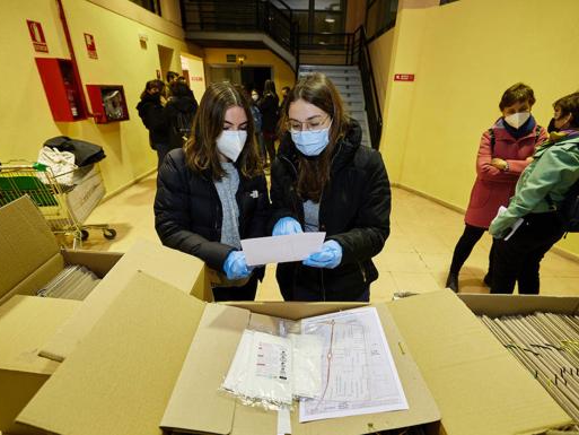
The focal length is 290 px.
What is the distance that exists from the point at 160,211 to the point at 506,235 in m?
1.99

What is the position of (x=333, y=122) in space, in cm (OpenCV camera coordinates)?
(18, -38, 115)

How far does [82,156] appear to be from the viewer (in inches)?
106

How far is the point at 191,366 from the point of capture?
0.73 m

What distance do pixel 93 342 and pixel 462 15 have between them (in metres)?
4.87

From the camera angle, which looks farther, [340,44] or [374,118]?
[340,44]

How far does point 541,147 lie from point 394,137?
330 cm

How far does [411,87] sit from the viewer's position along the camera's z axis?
4425 mm

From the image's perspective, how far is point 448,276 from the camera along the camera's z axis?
2.59m

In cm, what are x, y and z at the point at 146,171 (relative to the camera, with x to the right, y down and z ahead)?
(-267, -87, 553)

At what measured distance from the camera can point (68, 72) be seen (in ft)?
11.2

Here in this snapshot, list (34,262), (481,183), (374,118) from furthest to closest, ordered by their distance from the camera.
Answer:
1. (374,118)
2. (481,183)
3. (34,262)

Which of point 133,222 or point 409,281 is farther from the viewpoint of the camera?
point 133,222

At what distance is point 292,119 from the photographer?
1.15m

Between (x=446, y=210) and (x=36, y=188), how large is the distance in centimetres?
462

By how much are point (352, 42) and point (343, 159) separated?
853 centimetres

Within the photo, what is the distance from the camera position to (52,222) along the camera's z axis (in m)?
2.62

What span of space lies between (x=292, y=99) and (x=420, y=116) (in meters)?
4.00

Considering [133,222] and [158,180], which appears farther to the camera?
[133,222]

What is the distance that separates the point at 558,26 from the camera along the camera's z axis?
276 cm

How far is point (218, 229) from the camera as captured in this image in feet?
4.39

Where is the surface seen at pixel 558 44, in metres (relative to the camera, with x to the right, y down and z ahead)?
(2.66, -1.71, 2.78)

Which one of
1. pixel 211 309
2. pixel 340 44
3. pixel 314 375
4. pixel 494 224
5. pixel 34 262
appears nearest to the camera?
pixel 314 375
